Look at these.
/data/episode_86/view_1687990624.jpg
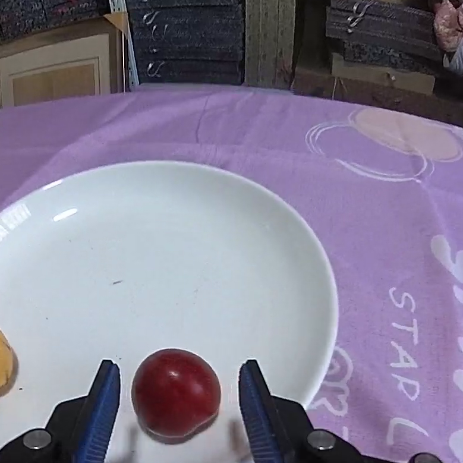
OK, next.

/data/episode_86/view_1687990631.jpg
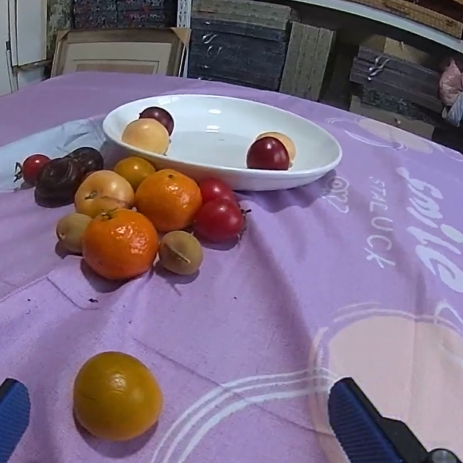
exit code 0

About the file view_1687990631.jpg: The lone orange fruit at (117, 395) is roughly four centimetres across.
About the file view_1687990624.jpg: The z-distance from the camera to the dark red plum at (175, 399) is fifteen centimetres.
